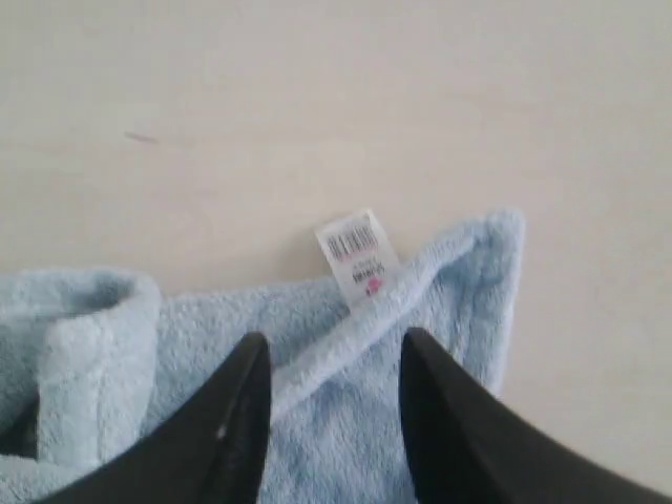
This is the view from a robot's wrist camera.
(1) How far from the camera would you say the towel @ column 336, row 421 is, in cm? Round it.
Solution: Around 22 cm
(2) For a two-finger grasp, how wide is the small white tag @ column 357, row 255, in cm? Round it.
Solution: Around 3 cm
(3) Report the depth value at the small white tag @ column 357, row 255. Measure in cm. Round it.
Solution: Around 23 cm
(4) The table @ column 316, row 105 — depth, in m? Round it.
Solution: Around 0.25 m
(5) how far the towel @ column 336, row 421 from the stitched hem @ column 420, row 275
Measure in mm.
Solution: Around 71 mm
